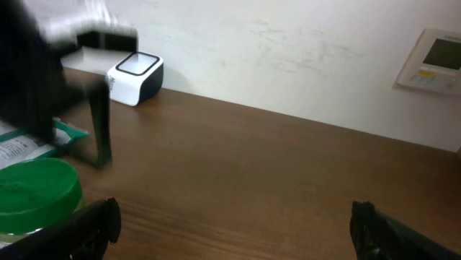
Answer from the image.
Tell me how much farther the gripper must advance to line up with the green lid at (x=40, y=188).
Around 81 millimetres forward.

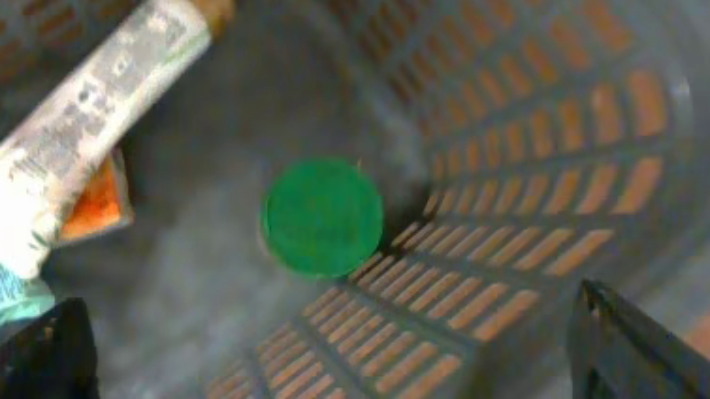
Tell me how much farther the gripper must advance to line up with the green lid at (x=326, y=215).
Around 205 millimetres forward.

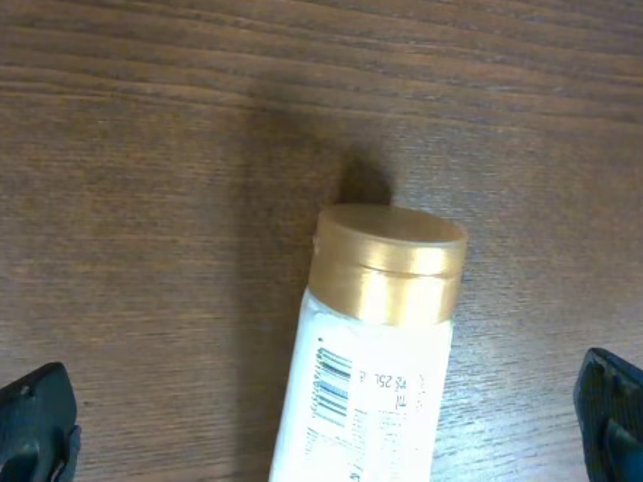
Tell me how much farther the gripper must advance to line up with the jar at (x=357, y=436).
Around 32 millimetres forward.

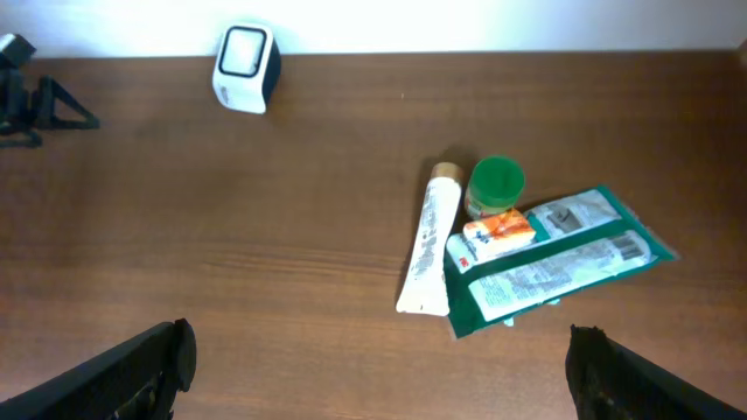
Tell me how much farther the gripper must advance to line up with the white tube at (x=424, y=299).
Around 310 millimetres forward.

